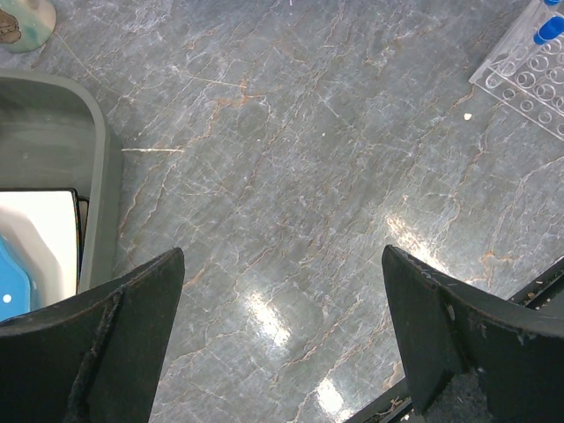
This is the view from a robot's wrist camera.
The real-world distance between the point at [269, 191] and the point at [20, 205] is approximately 0.226 m.
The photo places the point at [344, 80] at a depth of 0.338 m.
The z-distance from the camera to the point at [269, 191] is 0.329 m.
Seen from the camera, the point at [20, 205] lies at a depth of 0.310 m.
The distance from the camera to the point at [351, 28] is 0.345 m.
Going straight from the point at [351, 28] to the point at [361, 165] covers 0.142 m.
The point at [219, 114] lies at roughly 0.344 m from the camera.
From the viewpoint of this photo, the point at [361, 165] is 0.325 m away.
